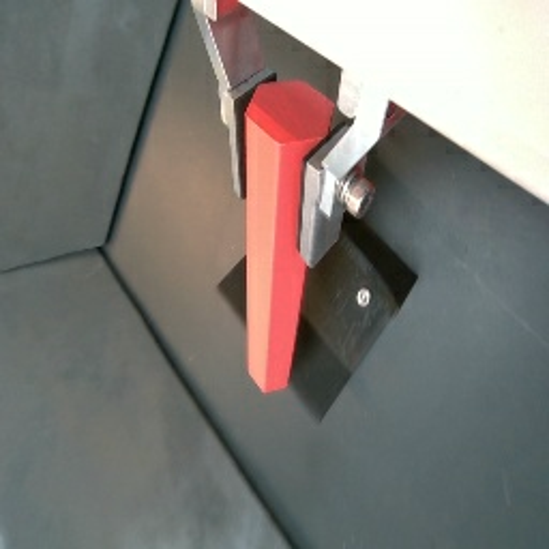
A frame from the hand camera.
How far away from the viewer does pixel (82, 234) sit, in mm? 407
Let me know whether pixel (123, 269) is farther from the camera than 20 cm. yes
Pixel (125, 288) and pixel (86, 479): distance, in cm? 16.3
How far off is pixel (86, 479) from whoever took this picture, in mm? 339
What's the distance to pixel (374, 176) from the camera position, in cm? 24.9
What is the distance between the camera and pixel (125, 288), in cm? 41.5
